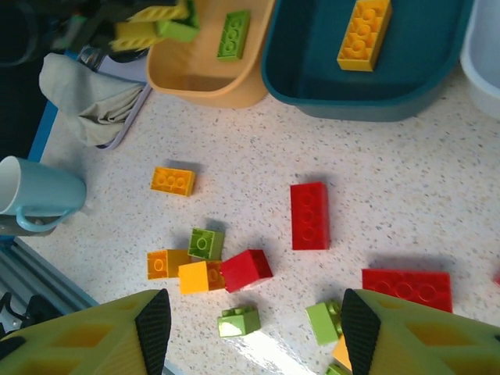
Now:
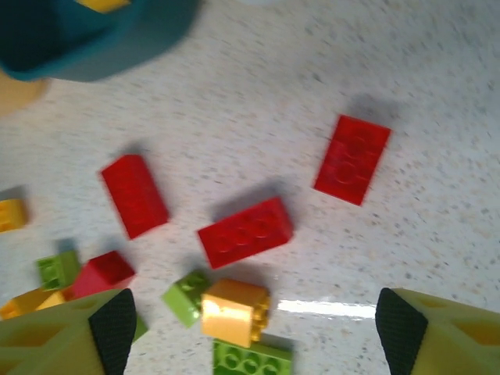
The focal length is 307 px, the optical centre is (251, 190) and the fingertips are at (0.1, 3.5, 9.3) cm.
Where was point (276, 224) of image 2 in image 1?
[443, 296]
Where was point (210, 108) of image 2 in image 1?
[408, 177]
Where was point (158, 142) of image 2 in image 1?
[346, 183]
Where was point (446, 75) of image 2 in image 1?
out of view
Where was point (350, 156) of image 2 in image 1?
out of view
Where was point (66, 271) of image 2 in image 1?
[214, 248]
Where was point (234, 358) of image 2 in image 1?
out of view
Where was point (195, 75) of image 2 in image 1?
[406, 146]
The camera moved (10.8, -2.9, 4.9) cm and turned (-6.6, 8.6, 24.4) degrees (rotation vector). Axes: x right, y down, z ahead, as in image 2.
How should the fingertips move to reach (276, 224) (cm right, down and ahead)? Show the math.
In image 1: (443, 296)
Lens distortion: small
With the camera's turn undone = (443, 296) rotated by (6.6, -8.6, -24.4) degrees = (399, 182)
Shift in x = 399 - 276 = 123 px
Pixels from centre = 399 - 251 = 148 px
Depth = (focal length × move right - pixels from centre × move ahead) / shift = (307 × 10.8 - 148 × 4.9) / 123 = (3315.6 - 725.2) / 123 = 2590.4 / 123 = 21.1 cm
Right of the camera = (x - centre x) × depth / focal length = (276 - 251) × 21.1 / 307 = 1.7 cm
Down from the camera = (y - centre y) × depth / focal length = (224 - 190) × 21.1 / 307 = 2.3 cm
From the fingertips = (right, down, depth) - fingertips = (1.7, 2.3, 21.1) - (0.1, 3.5, 9.3) = (1.6, -1.2, 11.8) cm
Between the fingers? no
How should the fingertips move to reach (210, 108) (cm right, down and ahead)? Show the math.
In image 1: (408, 177)
Lens distortion: small
With the camera's turn undone = (408, 177) rotated by (6.6, -8.6, -24.4) degrees = (332, 92)
Shift in x = 332 - 210 = 122 px
Pixels from centre = 332 - 251 = 81 px
Depth = (focal length × move right - pixels from centre × move ahead) / shift = (307 × 10.8 - 81 × 4.9) / 122 = (3315.6 - 396.9) / 122 = 2918.7 / 122 = 23.9 cm
Right of the camera = (x - centre x) × depth / focal length = (210 - 251) × 23.9 / 307 = -3.2 cm
Down from the camera = (y - centre y) × depth / focal length = (108 - 190) × 23.9 / 307 = -6.4 cm
From the fingertips = (right, down, depth) - fingertips = (-3.2, -6.4, 23.9) - (0.1, 3.5, 9.3) = (-3.3, -9.9, 14.6) cm
Between the fingers? no
